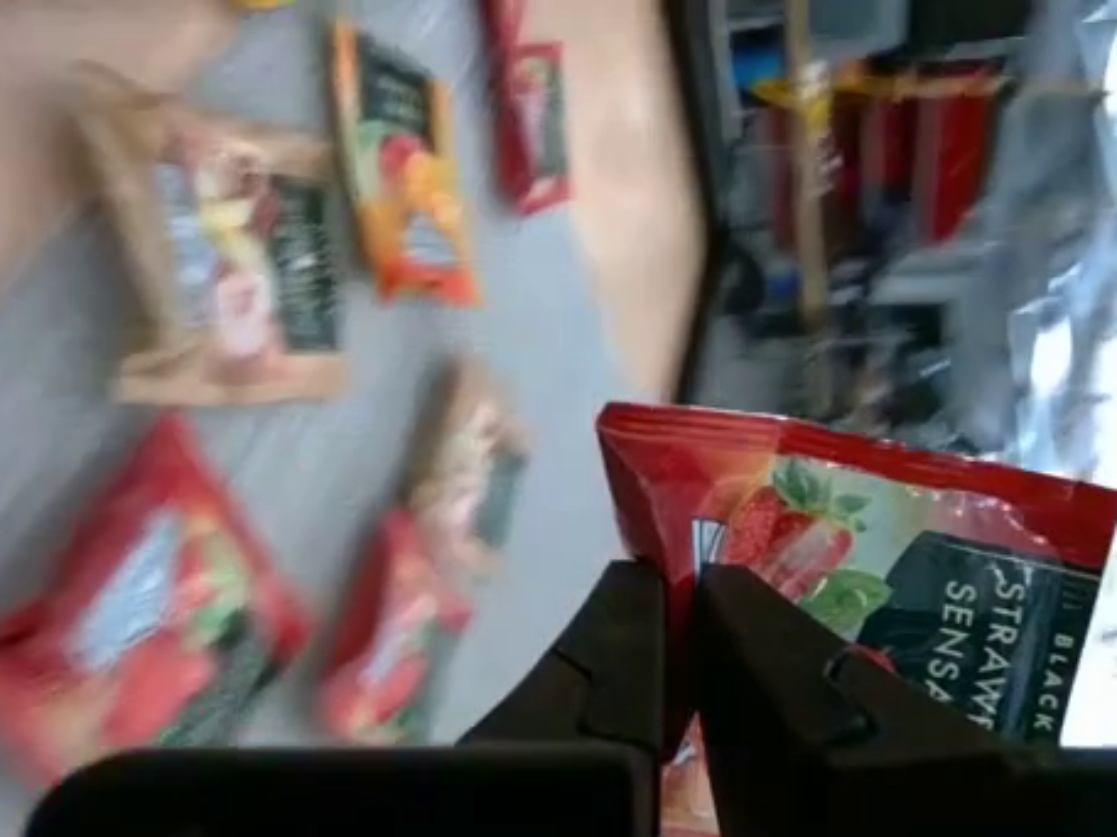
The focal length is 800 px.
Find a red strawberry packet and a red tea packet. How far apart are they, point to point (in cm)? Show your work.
Red strawberry packet: at (131, 661), depth ≈ 14.6 cm
Red tea packet: at (408, 612), depth ≈ 23.9 cm
Gap across the image ≈ 3.1 cm
Depth gap = 23.9 - 14.6 = 9.3 cm
Distance = √(gap across the image² + depth gap²) = √(3.1² + 9.3²) = 9.8 cm
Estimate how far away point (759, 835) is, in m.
0.071
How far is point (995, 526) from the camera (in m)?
0.118
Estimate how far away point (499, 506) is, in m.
0.309
